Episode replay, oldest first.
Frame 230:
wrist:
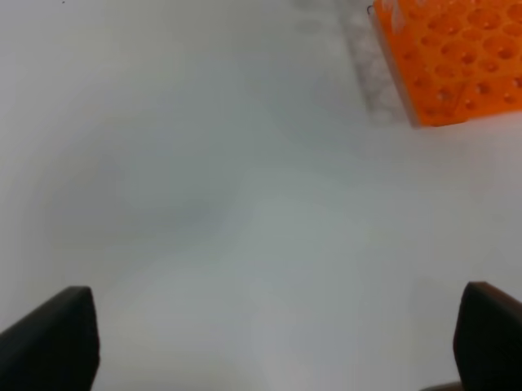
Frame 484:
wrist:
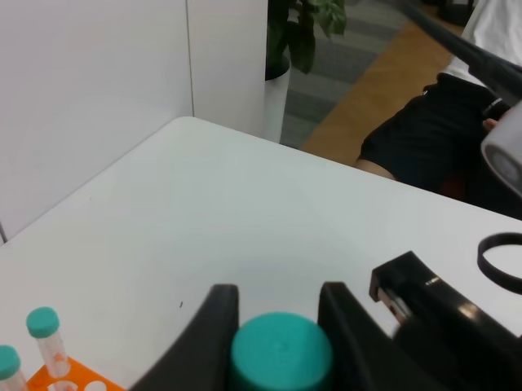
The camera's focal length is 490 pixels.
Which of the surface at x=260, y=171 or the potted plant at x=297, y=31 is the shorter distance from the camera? surface at x=260, y=171
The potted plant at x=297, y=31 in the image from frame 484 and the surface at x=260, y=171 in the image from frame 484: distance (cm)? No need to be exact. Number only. 74
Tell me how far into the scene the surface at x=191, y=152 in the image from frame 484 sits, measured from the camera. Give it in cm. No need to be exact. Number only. 66
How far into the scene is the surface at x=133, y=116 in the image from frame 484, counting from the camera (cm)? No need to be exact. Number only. 64
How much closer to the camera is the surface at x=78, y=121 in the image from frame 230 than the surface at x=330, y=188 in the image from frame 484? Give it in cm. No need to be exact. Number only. 19
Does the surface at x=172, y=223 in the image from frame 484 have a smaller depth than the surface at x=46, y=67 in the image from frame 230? Nope.
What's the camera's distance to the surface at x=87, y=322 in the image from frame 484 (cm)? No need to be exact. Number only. 44
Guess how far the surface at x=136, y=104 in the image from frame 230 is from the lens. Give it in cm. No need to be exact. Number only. 44
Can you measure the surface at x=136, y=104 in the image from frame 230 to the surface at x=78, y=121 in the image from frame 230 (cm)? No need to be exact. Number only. 5
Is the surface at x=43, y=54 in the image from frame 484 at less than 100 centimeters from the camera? Yep.
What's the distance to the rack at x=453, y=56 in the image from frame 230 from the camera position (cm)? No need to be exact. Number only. 39
